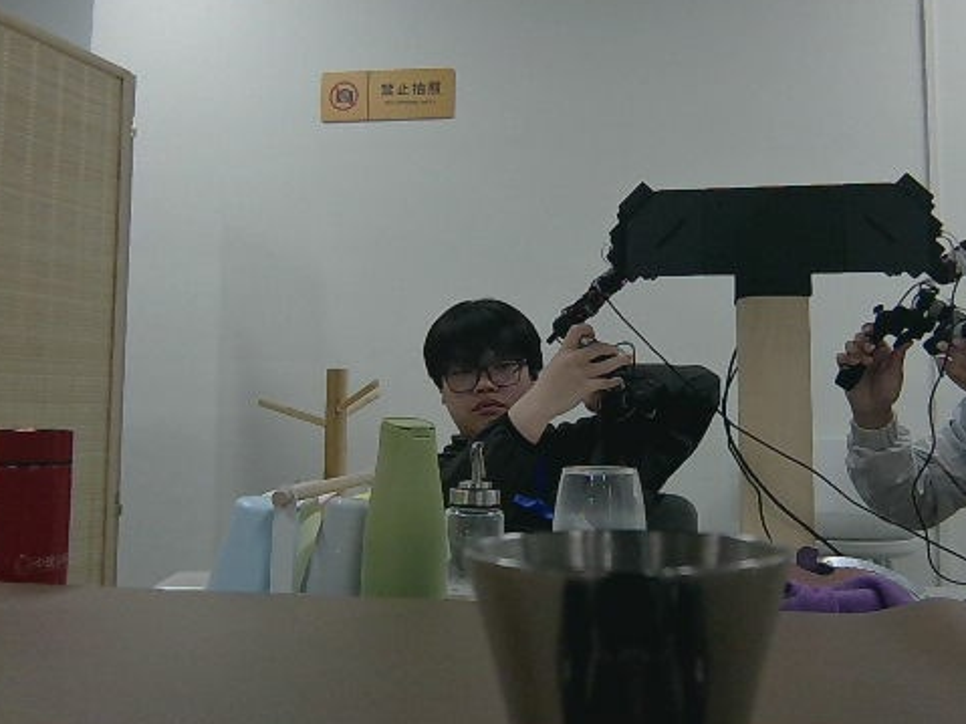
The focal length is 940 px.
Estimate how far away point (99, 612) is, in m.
0.646
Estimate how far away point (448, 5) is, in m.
2.732
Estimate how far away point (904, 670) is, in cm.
50.9
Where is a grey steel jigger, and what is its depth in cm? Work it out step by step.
Pixel: (630, 638)
Edges: (499, 670), (759, 670)
Apparent size = 759 − 499 = 260 px
True size ≈ 4.5 cm
Depth = focal length × true size / apparent size = 940 × 4.5 / 260 = 16.3 cm
